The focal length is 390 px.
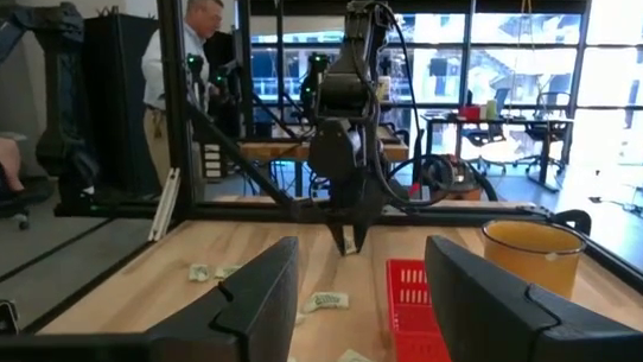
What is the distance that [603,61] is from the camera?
378.0 centimetres

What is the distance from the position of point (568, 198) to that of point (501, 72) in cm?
144.5

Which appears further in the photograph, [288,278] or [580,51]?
[580,51]

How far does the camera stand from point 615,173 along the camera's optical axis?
12.668 ft

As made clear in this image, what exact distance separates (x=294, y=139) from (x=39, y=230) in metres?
2.430

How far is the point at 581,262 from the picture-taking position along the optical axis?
57.9 cm

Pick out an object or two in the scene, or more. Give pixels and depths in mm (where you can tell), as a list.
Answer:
- basket [414,318]: 435 mm
- person [189,51]

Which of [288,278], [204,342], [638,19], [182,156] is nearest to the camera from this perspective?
[204,342]

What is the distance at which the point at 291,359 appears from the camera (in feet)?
1.222

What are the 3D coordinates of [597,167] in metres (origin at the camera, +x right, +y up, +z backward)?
(2.850, 0.136, -3.878)

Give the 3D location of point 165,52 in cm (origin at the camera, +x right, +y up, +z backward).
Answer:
(-28.6, 23.6, -72.5)

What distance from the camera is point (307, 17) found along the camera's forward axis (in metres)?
4.086

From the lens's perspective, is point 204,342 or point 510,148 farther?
point 510,148

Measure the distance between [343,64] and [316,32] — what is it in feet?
12.443

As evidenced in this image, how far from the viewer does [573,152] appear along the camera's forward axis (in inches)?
153.91

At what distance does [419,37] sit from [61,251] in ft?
12.109

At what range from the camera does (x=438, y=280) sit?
9.4 cm

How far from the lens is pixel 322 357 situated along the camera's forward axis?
1.237 ft
